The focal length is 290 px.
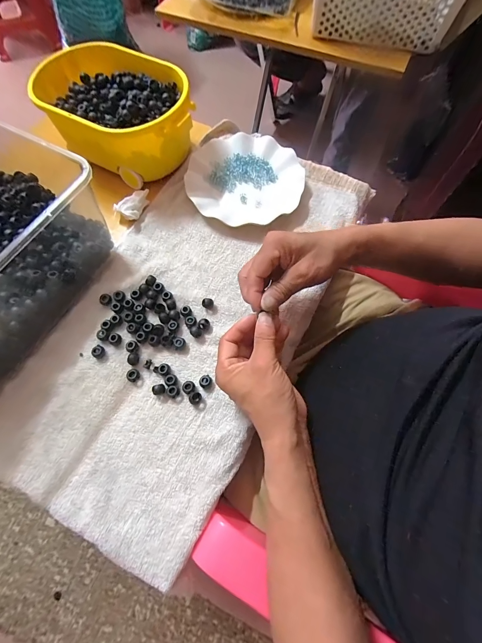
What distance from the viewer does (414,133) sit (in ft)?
3.37

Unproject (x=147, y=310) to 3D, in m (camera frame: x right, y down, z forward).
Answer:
(-0.127, -0.015, 0.394)

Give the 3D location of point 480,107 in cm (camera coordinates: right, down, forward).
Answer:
(75.7, -67.6, 91.6)

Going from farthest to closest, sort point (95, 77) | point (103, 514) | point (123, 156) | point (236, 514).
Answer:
1. point (95, 77)
2. point (123, 156)
3. point (236, 514)
4. point (103, 514)

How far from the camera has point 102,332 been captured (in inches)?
14.91

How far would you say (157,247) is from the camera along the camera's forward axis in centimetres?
43.2

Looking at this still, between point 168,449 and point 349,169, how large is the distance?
126.4cm

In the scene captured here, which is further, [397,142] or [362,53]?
[397,142]

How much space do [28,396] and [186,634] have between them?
0.70 meters

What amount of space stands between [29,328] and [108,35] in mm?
1459

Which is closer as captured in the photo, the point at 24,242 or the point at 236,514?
the point at 24,242

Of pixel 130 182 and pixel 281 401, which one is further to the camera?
pixel 130 182

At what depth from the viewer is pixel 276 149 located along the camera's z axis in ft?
1.59

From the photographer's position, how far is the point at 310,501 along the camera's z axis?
10.61 inches

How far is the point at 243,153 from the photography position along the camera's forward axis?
1.593 ft

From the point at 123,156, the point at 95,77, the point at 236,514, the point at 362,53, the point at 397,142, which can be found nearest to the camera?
the point at 236,514

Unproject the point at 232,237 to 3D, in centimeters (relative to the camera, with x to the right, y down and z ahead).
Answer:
(-1.3, -12.7, 43.7)

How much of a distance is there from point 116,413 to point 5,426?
13.1cm

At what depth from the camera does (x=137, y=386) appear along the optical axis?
14.18 inches

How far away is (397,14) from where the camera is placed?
579mm

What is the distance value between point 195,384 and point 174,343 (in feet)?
0.19

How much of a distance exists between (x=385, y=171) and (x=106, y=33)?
1.26 meters

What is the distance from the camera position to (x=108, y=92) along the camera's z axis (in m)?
0.45
